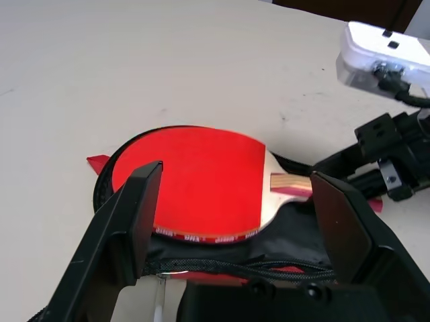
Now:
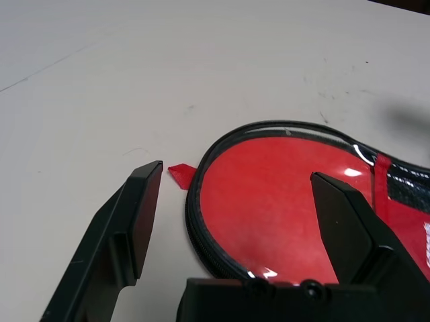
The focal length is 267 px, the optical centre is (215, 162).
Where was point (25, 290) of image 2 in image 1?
[18, 275]
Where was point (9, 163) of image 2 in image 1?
[3, 168]
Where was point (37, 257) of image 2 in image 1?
[29, 247]
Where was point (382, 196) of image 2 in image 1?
hidden
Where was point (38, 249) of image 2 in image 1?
[30, 240]
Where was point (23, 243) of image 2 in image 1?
[17, 235]
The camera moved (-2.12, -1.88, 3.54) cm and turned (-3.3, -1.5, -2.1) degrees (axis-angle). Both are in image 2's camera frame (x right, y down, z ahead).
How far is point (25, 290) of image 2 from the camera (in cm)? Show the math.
In image 1: (18, 275)
Lens distortion: small
With the camera's turn undone = (18, 275) rotated by (3.3, 1.5, 2.1) degrees = (29, 249)
Shift in y = 249 - 290 = -41 px
Pixels from centre = 249 - 162 = 87 px
Depth = (focal length * move down - pixels from centre * move ahead) / shift = (267 * (-1.88) - 87 * 3.54) / (-41) = (-501.96 - 307.98) / (-41) = -809.94 / (-41) = 19.8 cm
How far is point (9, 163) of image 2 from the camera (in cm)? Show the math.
In image 1: (3, 168)
Lens distortion: small
With the camera's turn undone = (3, 168) rotated by (3.3, 1.5, 2.1) degrees = (14, 145)
Shift in y = 145 - 163 = -18 px
Pixels from centre = 145 - 162 = -17 px
Depth = (focal length * move down - pixels from centre * move ahead) / shift = (267 * (-1.88) - (-17) * 3.54) / (-18) = (-501.96 - (-60.18)) / (-18) = -441.78 / (-18) = 24.5 cm
